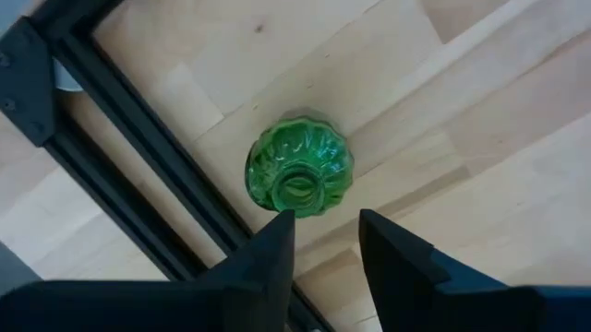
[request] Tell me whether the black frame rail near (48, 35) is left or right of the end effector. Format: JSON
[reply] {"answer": "left"}
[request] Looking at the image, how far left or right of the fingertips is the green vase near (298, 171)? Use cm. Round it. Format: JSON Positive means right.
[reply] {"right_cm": -1}
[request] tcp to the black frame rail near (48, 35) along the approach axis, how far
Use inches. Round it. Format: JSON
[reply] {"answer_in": 5}
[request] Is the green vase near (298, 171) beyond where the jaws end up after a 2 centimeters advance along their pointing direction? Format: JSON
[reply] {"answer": true}
